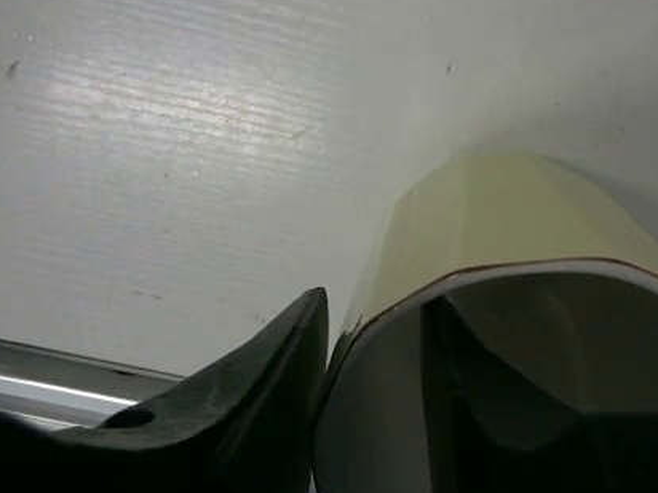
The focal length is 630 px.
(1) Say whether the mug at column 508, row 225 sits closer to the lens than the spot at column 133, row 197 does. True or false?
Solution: True.
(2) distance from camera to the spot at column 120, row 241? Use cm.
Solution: About 23.8 cm from the camera.
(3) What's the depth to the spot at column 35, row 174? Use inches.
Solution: 9.2 in from the camera.
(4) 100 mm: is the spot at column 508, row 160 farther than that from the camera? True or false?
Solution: True.
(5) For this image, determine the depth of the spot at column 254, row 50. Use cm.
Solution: It's about 20.3 cm away.
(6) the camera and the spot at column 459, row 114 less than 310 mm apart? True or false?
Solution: True.
